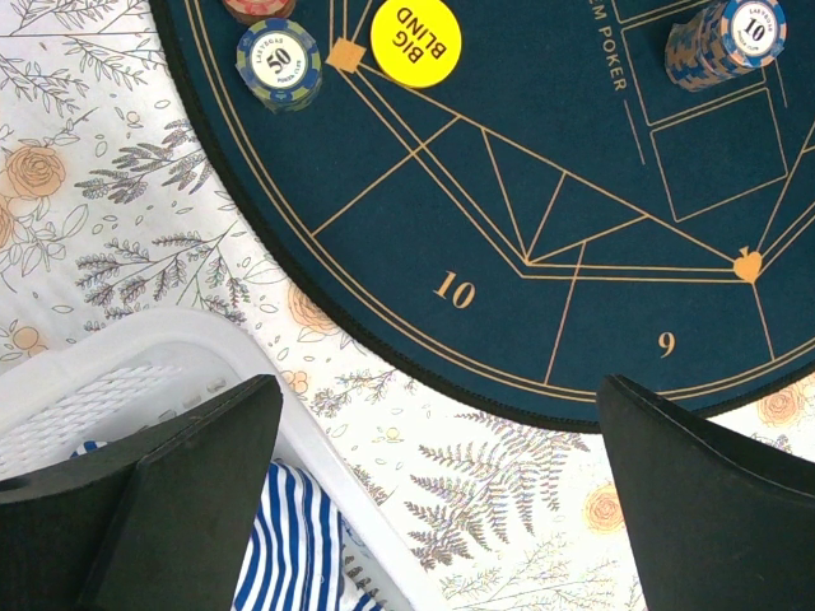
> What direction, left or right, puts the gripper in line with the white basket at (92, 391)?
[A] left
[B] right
A
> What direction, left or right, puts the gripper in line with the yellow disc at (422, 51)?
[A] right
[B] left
B
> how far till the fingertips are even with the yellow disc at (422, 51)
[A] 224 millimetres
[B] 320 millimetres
A
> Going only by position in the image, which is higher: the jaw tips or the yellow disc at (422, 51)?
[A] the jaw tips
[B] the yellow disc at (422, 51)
B
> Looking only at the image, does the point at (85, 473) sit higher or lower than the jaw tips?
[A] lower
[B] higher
A
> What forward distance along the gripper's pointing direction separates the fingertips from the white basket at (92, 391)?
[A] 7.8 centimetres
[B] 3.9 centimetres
B
